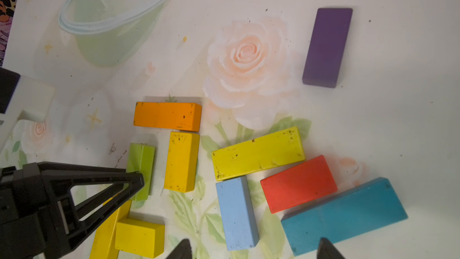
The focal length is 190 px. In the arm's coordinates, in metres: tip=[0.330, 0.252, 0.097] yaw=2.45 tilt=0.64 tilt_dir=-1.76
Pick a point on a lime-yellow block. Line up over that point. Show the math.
Lime-yellow block: at (258, 152)
Going straight down, the gripper lands at: (283, 206)
Offset right in the picture: about -0.024 m
Offset up in the picture: about 0.043 m
Picture right, in the arm's axes = (cos(yaw), sin(yaw)) = (cos(2.45), sin(2.45)) = (-0.770, 0.638)
Picture up, in the arm's axes = (-sin(yaw), cos(yaw)) = (-0.638, -0.770)
Move = offset right * picture right + offset up * picture up = -0.024 * (-0.770, 0.638) + 0.043 * (-0.638, -0.770) = (-0.009, -0.048) m
New position = tip + move = (0.330, 0.252) + (-0.009, -0.048) = (0.321, 0.204) m
Distance to move = sqrt((-0.009)^2 + (-0.048)^2) = 0.049 m
Lined up to begin with (within 0.02 m)? 0.049 >= 0.02, so no
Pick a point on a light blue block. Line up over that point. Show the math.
Light blue block: at (236, 212)
Going straight down, the gripper lands at: (283, 206)
Offset right in the picture: about -0.044 m
Offset up in the picture: about -0.009 m
Picture right, in the arm's axes = (cos(yaw), sin(yaw)) = (cos(2.45), sin(2.45)) = (-0.770, 0.638)
Picture up, in the arm's axes = (-sin(yaw), cos(yaw)) = (-0.638, -0.770)
Move = offset right * picture right + offset up * picture up = -0.044 * (-0.770, 0.638) + (-0.009) * (-0.638, -0.770) = (0.040, -0.021) m
New position = tip + move = (0.330, 0.252) + (0.040, -0.021) = (0.370, 0.231) m
Distance to move = sqrt(0.040^2 + (-0.021)^2) = 0.045 m
Lined up to begin with (within 0.02 m)? 0.045 >= 0.02, so no
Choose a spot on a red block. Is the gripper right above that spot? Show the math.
Red block: at (297, 183)
Going straight down, the gripper lands at: (283, 206)
Offset right in the picture: about 0.012 m
Offset up in the picture: about 0.018 m
Picture right, in the arm's axes = (cos(yaw), sin(yaw)) = (cos(2.45), sin(2.45)) = (-0.770, 0.638)
Picture up, in the arm's axes = (-sin(yaw), cos(yaw)) = (-0.638, -0.770)
Move = offset right * picture right + offset up * picture up = 0.012 * (-0.770, 0.638) + 0.018 * (-0.638, -0.770) = (-0.021, -0.006) m
New position = tip + move = (0.330, 0.252) + (-0.021, -0.006) = (0.309, 0.246) m
Distance to move = sqrt((-0.021)^2 + (-0.006)^2) = 0.022 m
Lined up (within 0.02 m)? 0.022 >= 0.02, so no
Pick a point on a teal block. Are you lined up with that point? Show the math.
Teal block: at (344, 213)
Going straight down, the gripper lands at: (283, 206)
Offset right in the picture: about 0.048 m
Offset up in the picture: about -0.002 m
Picture right, in the arm's axes = (cos(yaw), sin(yaw)) = (cos(2.45), sin(2.45)) = (-0.770, 0.638)
Picture up, in the arm's axes = (-sin(yaw), cos(yaw)) = (-0.638, -0.770)
Move = offset right * picture right + offset up * picture up = 0.048 * (-0.770, 0.638) + (-0.002) * (-0.638, -0.770) = (-0.036, 0.032) m
New position = tip + move = (0.330, 0.252) + (-0.036, 0.032) = (0.294, 0.284) m
Distance to move = sqrt((-0.036)^2 + 0.032^2) = 0.048 m
Lined up (within 0.02 m)? 0.048 >= 0.02, so no
